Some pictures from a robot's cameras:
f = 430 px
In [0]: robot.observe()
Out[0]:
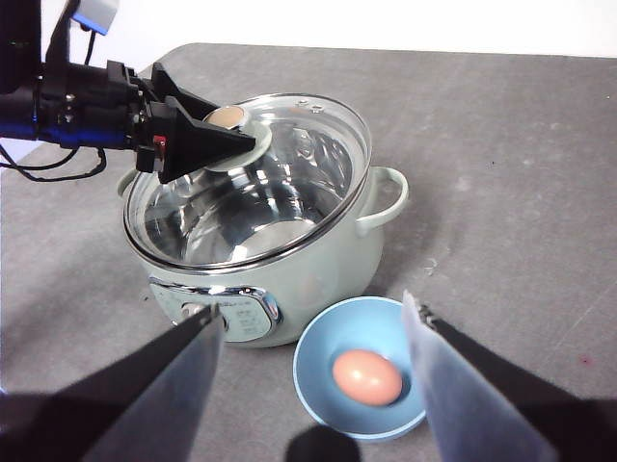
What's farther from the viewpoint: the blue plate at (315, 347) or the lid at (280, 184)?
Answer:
lid
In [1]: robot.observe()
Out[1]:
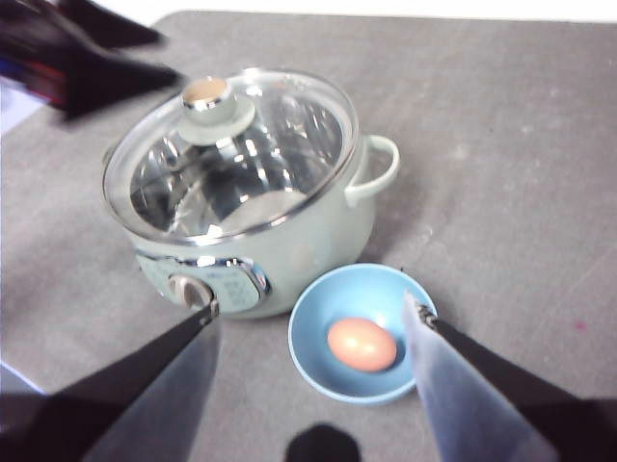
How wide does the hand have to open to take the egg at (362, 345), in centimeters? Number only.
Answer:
5.7
